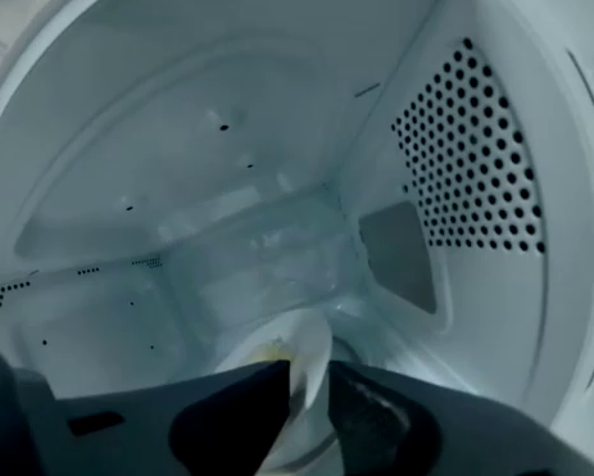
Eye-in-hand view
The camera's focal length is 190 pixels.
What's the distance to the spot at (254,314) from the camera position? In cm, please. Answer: Around 27.7 centimeters.
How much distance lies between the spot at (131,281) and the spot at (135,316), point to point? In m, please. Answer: Around 0.049 meters.
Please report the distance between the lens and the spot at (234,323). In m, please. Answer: Around 0.278 meters.
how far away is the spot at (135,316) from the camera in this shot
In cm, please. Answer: Around 20.0 centimeters.
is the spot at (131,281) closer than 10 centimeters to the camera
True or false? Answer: False.
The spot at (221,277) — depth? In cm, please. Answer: Around 27.9 centimeters.
